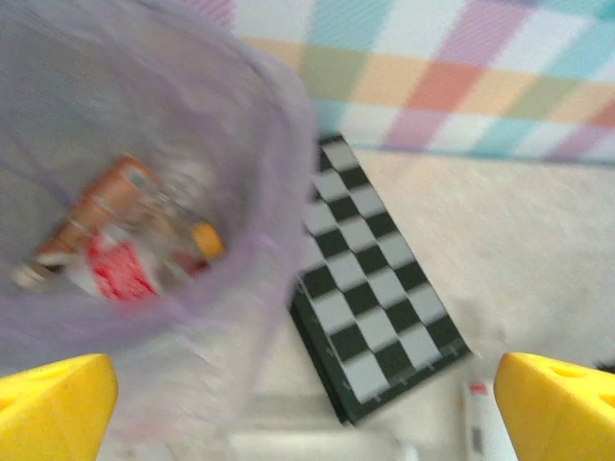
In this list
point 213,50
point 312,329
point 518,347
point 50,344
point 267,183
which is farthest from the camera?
point 518,347

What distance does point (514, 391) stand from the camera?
86 mm

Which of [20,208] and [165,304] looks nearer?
[165,304]

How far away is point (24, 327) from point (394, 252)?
41.3cm

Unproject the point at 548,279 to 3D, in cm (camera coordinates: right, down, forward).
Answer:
(39.2, 7.5, 59.4)

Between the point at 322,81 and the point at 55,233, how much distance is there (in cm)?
36.9

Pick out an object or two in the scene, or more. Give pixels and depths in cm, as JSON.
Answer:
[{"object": "bin", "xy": [281, 144], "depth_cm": 23.1}]

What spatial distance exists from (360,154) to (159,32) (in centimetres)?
40.8

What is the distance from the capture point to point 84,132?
1.155 feet

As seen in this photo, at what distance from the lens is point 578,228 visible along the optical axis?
2.160 feet

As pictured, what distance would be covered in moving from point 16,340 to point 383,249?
40.9 centimetres

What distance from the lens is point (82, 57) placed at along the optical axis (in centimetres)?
28.3

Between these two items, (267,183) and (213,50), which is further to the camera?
(213,50)

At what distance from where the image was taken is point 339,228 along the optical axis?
501mm

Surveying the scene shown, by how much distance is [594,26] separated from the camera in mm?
476

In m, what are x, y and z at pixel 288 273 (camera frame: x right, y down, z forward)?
(-0.007, 0.022, 0.203)

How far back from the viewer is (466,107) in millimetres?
584

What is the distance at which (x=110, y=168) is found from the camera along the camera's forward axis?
1.247 ft
